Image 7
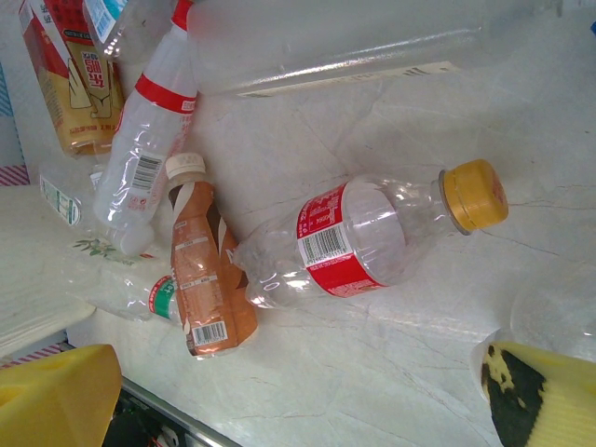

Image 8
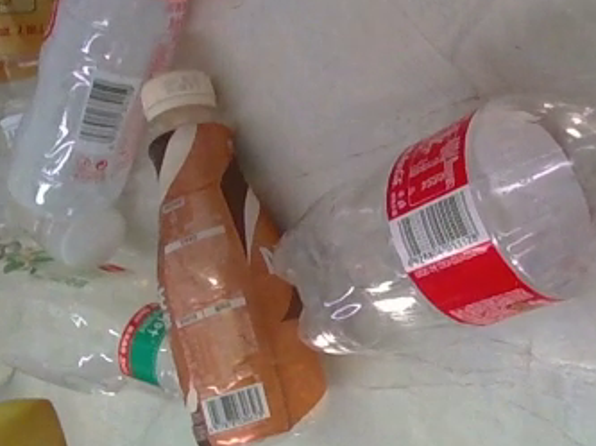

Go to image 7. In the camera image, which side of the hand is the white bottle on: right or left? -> Left.
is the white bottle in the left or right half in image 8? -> Right.
